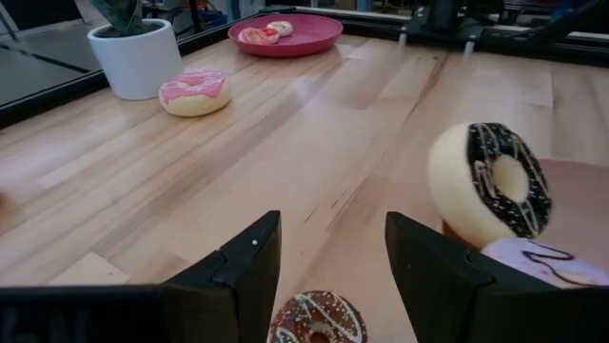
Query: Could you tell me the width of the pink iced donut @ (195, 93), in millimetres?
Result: 78
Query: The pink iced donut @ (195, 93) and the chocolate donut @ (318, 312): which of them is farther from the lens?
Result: pink iced donut
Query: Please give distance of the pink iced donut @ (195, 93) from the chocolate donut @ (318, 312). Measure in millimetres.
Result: 272
